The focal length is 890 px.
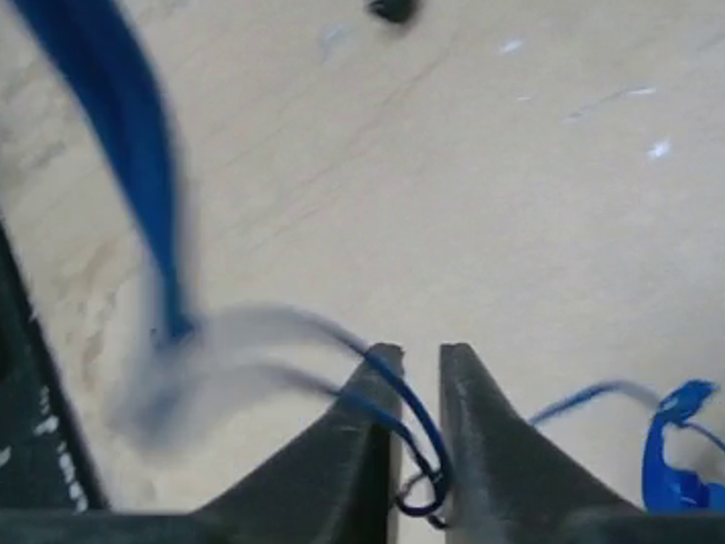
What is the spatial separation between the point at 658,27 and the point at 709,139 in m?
0.045

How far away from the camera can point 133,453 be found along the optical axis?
345 millimetres

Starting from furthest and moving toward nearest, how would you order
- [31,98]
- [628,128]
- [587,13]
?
1. [31,98]
2. [587,13]
3. [628,128]

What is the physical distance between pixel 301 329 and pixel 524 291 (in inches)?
3.41

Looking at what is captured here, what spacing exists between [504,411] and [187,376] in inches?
9.75

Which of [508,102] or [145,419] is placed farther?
[145,419]

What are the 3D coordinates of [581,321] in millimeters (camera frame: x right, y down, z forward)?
(65, 15, 256)

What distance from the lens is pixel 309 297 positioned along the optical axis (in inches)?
12.57

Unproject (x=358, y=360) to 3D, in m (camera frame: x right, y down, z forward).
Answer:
(-0.001, 0.030, 0.297)

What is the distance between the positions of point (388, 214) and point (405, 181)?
0.013m

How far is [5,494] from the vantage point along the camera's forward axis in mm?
371

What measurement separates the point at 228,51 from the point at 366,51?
0.256 feet

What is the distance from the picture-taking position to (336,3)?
1.189 ft

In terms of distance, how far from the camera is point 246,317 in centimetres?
33.4

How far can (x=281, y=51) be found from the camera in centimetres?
37.2

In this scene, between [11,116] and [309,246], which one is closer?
[309,246]

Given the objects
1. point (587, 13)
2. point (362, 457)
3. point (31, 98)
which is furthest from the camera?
point (31, 98)

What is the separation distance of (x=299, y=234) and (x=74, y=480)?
0.433ft

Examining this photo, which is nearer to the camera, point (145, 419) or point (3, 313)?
point (145, 419)

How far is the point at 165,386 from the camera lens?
34.7 cm

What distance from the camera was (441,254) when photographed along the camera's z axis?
0.959 ft

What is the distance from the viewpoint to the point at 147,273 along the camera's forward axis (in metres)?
0.373

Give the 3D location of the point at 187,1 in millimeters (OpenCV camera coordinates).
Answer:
(-81, -128, 421)
